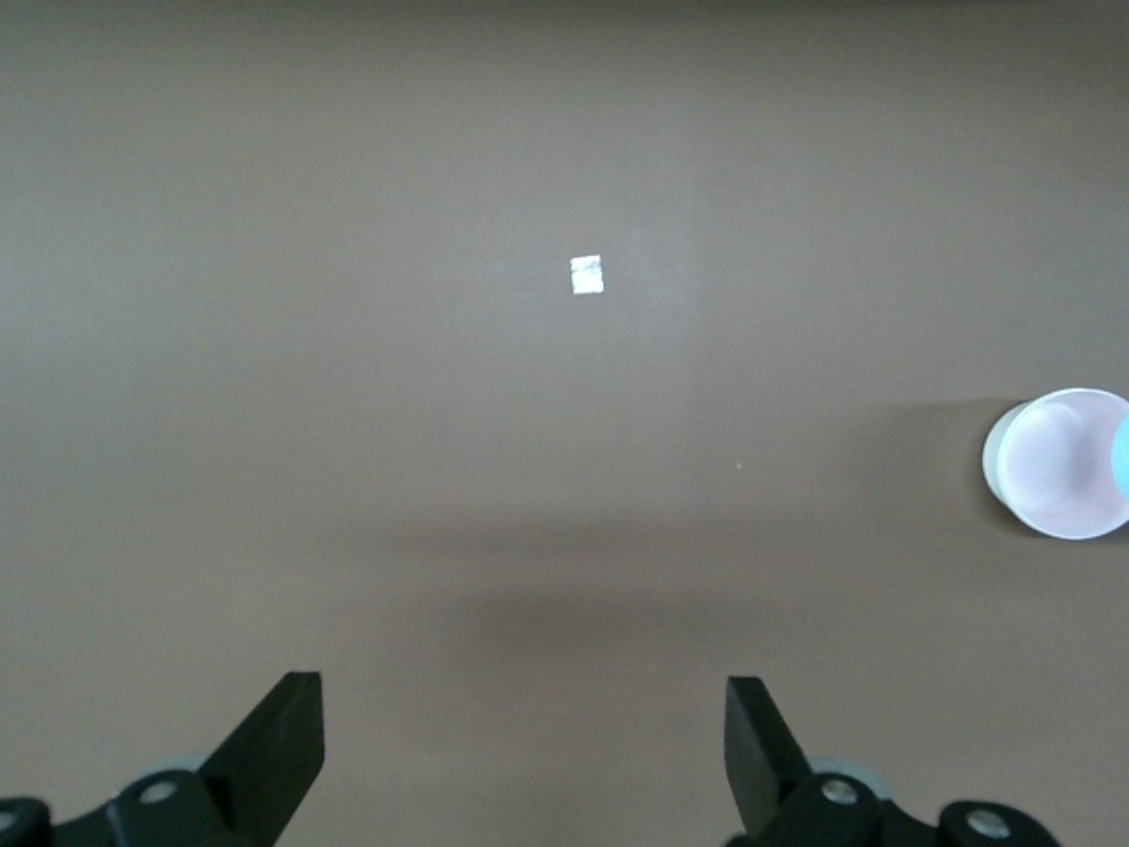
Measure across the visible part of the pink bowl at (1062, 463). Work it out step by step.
True size ≈ 11.9 cm
Edge pixels: (1054, 392), (1054, 537)
Size in the image = 537 - 392 = 145 px
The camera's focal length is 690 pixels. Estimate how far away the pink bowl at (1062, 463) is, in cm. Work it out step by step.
Distance = focal length · true size / size in the image = 690 · 11.9 / 145 = 56.6 cm
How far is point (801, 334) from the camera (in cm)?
57.9
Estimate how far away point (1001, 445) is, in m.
0.551
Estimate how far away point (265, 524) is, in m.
0.612
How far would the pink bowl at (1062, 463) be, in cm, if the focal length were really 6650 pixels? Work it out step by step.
Distance = focal length · true size / size in the image = 6650 · 11.9 / 145 = 545.8 cm
